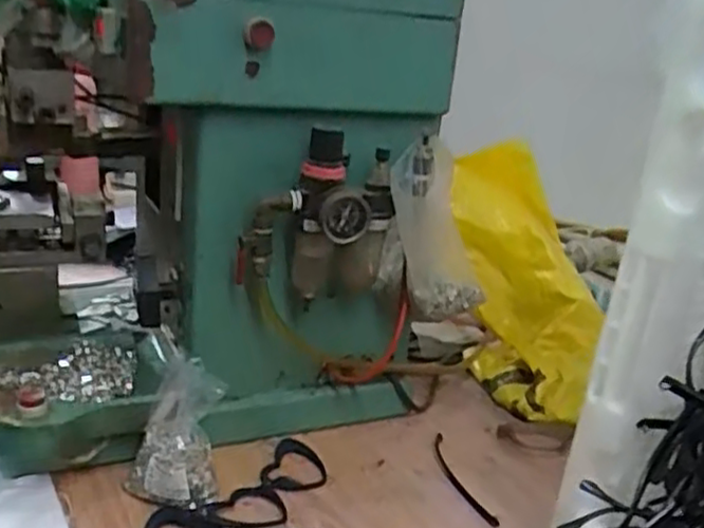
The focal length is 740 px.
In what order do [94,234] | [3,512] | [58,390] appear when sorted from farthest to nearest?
[94,234] > [58,390] > [3,512]

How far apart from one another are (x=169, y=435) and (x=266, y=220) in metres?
0.190

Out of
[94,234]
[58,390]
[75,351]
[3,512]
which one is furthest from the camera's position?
[94,234]

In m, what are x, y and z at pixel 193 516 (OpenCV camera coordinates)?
(-0.122, 0.195, 0.573)

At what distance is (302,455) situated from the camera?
26.68 inches

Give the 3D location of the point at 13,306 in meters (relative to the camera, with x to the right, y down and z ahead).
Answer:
(-0.358, 0.045, 0.785)

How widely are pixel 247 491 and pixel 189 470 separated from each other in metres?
0.062

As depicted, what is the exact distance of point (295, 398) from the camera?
2.312 feet

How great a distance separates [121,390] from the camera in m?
0.651

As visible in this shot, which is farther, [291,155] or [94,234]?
[94,234]

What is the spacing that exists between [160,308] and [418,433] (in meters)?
0.283

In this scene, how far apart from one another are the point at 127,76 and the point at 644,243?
1.346ft

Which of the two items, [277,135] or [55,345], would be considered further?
[55,345]

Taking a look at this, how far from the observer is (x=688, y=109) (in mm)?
415

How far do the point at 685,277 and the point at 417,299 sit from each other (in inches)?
9.64

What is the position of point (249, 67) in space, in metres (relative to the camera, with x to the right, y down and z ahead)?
(-0.080, -0.155, 0.584)

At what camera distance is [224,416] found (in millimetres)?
682

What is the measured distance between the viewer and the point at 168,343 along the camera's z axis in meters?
0.717

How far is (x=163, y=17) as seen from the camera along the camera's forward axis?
0.494 metres

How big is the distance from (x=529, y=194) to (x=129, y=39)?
1.606 ft

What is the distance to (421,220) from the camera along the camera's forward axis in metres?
0.623

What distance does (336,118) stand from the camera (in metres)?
0.657

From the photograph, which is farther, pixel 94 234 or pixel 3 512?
pixel 94 234
